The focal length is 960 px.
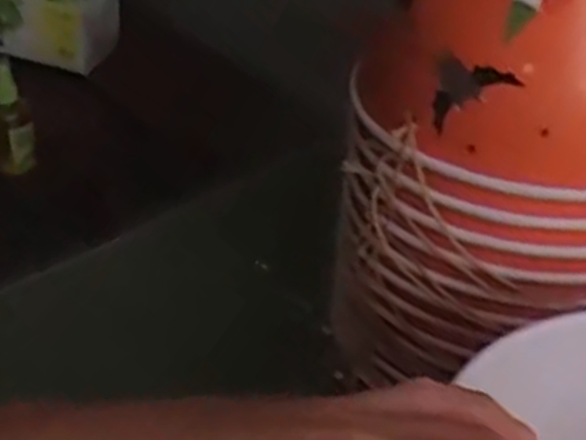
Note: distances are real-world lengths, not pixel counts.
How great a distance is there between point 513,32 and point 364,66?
3.48 inches

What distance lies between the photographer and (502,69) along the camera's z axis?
0.36 metres

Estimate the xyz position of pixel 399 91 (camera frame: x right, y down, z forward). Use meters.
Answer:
(0.042, -0.051, 0.399)

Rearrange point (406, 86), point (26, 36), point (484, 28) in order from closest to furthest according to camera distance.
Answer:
point (484, 28), point (406, 86), point (26, 36)

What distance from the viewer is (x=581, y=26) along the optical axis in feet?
1.13

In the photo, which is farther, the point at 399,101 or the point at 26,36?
the point at 26,36

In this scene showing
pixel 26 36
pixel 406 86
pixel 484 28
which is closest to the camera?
pixel 484 28

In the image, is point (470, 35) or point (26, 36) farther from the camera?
point (26, 36)

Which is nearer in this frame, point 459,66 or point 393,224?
point 459,66

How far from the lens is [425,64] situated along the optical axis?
38.2cm

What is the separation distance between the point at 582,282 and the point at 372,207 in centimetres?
8.8

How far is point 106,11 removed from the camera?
3.643 ft

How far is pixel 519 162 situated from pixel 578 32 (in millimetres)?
52

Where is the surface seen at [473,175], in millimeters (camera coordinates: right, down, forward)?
(67, -16, 374)

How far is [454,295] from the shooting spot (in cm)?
41.1

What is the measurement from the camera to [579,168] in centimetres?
37.0

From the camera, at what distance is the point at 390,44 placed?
405 millimetres

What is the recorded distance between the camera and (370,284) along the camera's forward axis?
443 millimetres

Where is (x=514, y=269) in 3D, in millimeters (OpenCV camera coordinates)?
(87, 20, 395)

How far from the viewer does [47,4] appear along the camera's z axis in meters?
1.08

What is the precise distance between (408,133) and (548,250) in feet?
0.23

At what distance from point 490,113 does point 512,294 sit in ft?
0.25
